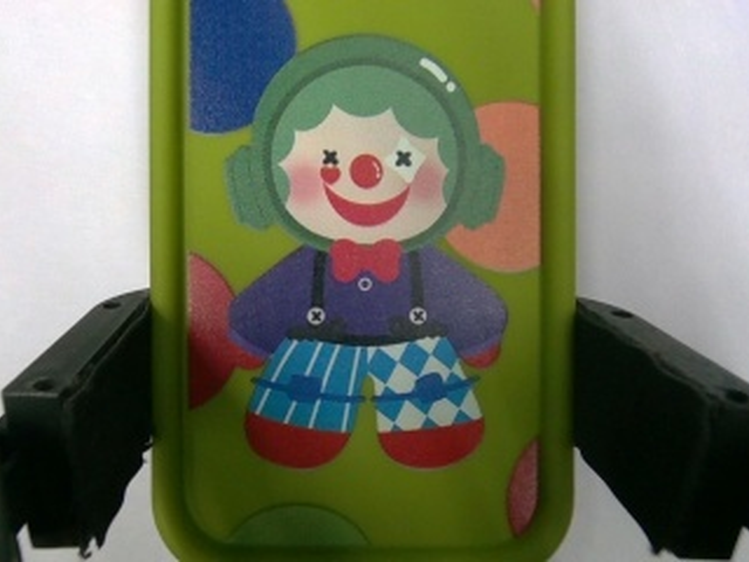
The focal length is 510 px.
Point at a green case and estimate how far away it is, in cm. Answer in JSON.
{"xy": [363, 211], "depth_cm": 8.3}
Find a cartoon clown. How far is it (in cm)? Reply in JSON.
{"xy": [366, 169], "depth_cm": 8.3}
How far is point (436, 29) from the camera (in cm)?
8.3
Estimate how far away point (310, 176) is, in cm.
8.3
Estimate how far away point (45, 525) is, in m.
0.062
